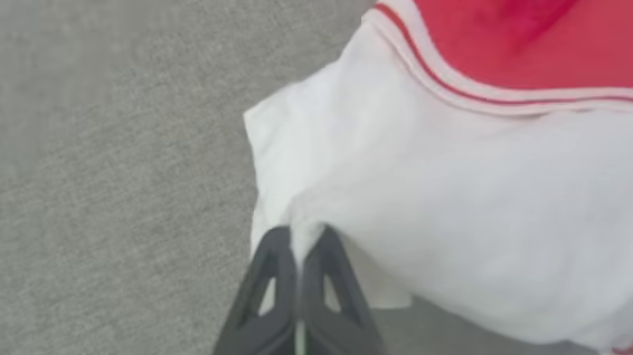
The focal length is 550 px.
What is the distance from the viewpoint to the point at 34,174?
18.8 centimetres

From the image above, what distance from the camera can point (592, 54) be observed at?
16.9 centimetres

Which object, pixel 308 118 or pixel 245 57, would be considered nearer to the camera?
pixel 308 118

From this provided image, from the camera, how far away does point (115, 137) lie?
19.3 cm

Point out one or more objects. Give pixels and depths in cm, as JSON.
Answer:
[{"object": "garment", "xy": [616, 19], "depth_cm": 17.7}]

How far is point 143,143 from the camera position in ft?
0.629

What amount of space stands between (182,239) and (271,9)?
97mm

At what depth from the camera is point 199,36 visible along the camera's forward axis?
21.1 centimetres

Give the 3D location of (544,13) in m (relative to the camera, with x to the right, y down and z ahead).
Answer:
(0.075, -0.054, 0.182)

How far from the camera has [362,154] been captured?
13.2cm

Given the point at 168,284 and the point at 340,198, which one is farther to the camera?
the point at 168,284

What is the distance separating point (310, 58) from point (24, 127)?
0.106m

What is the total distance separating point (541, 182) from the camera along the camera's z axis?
0.388 ft

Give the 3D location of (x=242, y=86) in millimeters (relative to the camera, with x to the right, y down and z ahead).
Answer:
(-27, -33, 200)

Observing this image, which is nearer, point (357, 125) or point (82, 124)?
point (357, 125)

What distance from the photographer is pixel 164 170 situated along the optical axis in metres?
0.187

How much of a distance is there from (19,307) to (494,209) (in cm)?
14.5

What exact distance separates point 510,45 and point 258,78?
8.7cm
